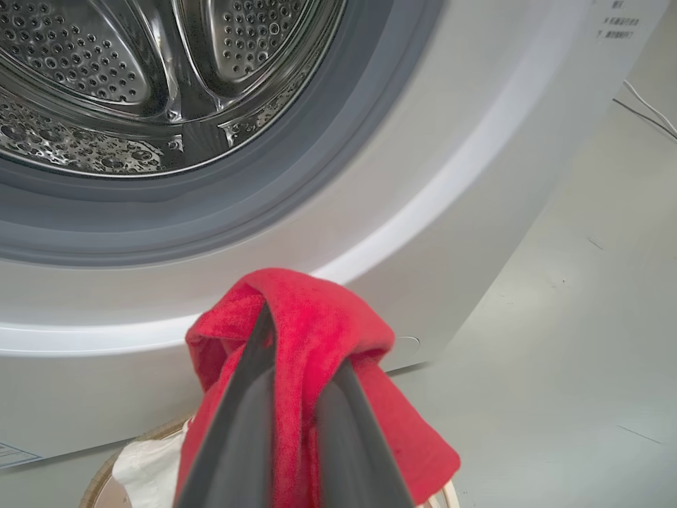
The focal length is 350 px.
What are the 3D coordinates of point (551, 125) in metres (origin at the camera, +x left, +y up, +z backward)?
(-0.120, 0.072, -0.207)

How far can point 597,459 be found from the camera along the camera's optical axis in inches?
18.71

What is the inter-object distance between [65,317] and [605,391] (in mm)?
720

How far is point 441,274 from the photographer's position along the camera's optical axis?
0.957ft

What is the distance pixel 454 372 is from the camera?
507mm

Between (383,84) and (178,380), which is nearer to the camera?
(383,84)

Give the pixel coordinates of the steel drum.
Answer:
(60, 85)

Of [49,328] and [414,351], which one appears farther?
[414,351]

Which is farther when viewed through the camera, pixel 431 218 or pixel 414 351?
pixel 414 351

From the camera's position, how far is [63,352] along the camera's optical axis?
204 mm

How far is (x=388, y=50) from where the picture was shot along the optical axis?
0.579 ft

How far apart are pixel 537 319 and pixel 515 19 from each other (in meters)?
0.573

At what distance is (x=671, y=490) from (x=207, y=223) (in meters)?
0.706

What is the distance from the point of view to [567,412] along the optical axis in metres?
0.513

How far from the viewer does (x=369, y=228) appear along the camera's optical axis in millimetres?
239

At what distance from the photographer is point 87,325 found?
0.688ft

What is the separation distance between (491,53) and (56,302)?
0.280m

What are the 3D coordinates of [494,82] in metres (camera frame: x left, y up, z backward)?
(-0.080, 0.089, -0.188)
